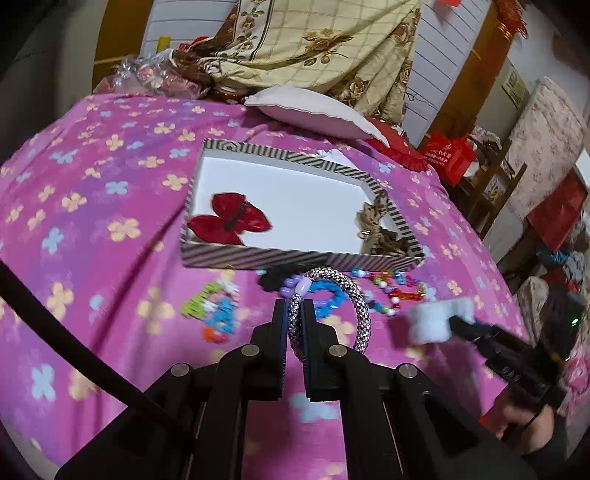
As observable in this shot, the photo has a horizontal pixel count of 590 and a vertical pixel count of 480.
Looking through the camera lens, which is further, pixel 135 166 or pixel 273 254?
pixel 135 166

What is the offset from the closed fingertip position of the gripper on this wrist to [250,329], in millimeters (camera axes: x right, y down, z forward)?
(-39, 38, 61)

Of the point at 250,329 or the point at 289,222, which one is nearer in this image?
the point at 250,329

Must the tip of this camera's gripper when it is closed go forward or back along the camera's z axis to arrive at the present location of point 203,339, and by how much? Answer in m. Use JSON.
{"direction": "forward", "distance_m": 0.038}

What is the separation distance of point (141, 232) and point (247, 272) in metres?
0.13

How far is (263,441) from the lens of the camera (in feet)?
0.42

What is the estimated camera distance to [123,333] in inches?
5.55

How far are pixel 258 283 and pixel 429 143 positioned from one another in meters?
1.52

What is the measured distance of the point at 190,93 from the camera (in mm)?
616

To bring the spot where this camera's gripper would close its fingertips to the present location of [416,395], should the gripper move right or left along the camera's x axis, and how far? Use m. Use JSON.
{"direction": "right", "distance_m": 0.037}

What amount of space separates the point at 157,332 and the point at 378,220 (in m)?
0.33

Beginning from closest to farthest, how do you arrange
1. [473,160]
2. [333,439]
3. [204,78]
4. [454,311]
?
1. [333,439]
2. [454,311]
3. [204,78]
4. [473,160]

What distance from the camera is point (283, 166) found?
0.39 meters

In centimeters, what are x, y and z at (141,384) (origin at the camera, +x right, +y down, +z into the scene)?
(-11.9, 10.5, 12.1)

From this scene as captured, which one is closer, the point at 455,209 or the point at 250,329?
the point at 250,329

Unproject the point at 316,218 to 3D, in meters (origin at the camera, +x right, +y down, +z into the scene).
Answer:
(0.031, -0.043, 0.329)

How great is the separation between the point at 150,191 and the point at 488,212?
5.664 ft

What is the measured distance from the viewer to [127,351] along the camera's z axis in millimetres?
129

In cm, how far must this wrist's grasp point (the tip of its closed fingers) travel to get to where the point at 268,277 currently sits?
9.2

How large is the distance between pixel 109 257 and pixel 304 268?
212 millimetres

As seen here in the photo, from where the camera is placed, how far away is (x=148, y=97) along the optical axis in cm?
51.5

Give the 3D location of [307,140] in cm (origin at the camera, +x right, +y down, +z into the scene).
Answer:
(3.3, -28.9, 56.0)

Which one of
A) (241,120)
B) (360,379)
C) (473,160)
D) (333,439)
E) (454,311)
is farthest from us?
(473,160)

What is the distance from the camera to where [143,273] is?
186mm

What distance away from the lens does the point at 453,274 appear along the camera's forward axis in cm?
37.7

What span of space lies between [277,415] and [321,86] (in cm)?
99.6

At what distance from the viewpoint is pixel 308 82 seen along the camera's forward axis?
72.8 cm
